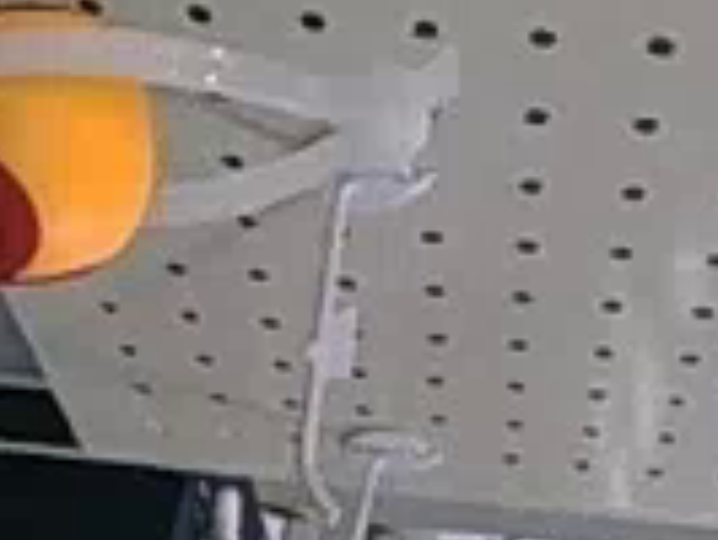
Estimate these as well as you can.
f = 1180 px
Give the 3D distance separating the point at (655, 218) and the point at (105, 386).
Roughly 240 mm.

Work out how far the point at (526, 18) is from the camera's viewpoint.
Roughly 279 mm.

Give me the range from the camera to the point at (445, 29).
Roughly 287 mm.

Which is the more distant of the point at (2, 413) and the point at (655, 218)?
The point at (2, 413).

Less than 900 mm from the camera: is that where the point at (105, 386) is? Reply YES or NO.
YES.

